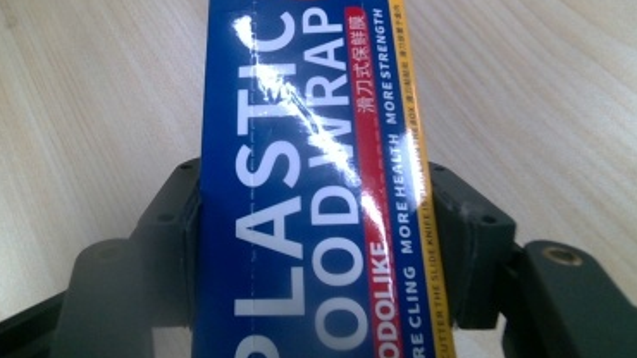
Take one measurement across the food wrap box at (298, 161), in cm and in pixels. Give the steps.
Physical size ~ 4.3 cm
Edge pixels: (202, 161), (426, 161)
Size in pixels = 426 - 202 = 224 px
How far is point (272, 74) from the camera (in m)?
0.078
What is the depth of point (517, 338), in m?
0.062
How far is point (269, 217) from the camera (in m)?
0.069
